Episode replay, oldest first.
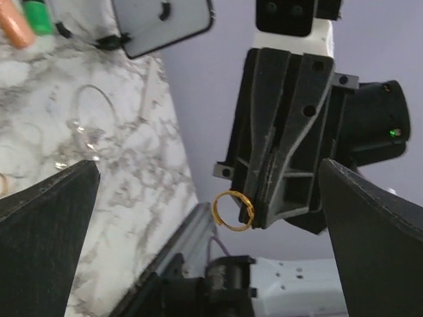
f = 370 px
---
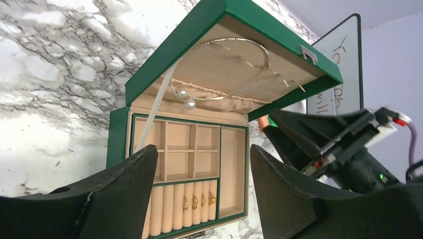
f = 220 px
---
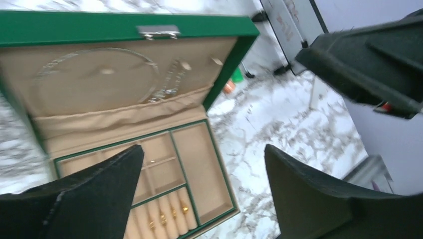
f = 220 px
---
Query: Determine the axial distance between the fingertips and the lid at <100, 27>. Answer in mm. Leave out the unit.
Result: 72
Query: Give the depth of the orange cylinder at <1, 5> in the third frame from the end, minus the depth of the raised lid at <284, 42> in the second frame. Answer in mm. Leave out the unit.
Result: 175
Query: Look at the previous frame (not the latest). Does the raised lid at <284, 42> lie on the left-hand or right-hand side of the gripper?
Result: right
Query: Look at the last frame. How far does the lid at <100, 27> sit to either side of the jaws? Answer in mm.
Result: left: 75
